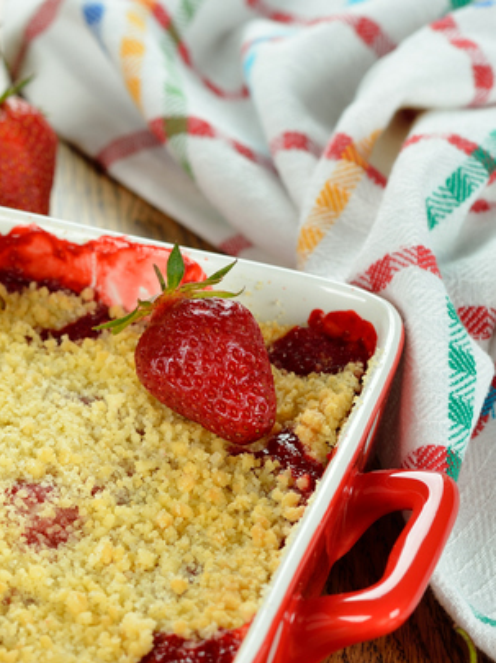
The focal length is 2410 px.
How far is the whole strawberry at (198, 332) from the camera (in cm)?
65.2
